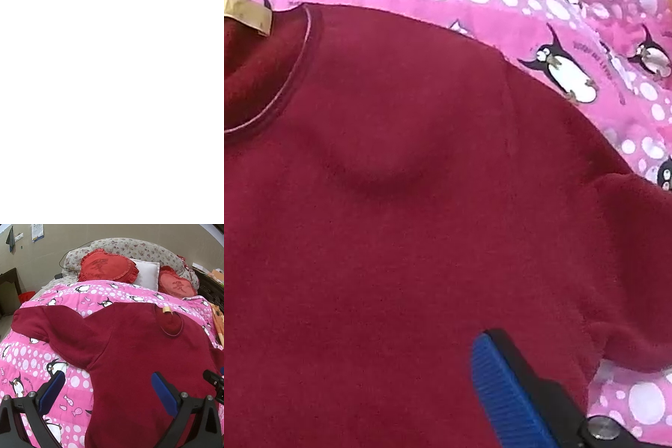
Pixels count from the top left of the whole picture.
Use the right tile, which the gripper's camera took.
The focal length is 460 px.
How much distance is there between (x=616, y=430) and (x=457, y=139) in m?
0.170

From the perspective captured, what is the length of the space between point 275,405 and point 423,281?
81mm

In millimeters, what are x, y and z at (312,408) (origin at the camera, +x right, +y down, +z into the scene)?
(-50, 74, 167)

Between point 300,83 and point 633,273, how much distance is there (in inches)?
7.76

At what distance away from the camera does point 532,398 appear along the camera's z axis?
9.0 centimetres

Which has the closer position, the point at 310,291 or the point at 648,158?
the point at 310,291

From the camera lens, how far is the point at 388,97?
22.4cm

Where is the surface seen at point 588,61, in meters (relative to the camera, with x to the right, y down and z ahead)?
(0.102, -0.108, 0.296)

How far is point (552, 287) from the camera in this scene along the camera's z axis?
0.692 ft

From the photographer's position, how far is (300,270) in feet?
0.625

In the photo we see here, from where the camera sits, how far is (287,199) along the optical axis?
0.662 feet

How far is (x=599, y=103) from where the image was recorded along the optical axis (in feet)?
0.921

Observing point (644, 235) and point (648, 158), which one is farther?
point (648, 158)

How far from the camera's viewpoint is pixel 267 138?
210 mm

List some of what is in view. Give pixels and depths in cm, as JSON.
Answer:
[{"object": "sweater", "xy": [285, 249], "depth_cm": 19.3}]

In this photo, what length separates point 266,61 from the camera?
0.215m

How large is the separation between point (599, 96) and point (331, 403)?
0.239 m

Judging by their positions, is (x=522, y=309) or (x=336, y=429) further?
(x=522, y=309)
